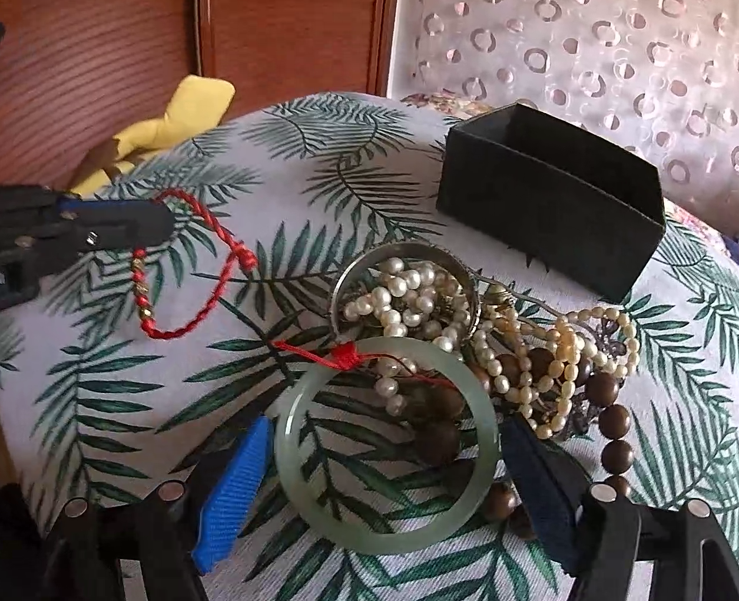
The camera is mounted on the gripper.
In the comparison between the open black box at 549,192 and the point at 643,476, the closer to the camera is the point at 643,476.
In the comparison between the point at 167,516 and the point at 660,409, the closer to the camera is the point at 167,516.
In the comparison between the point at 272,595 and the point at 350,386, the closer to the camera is the point at 272,595.
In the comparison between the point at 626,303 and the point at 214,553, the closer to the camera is the point at 214,553.
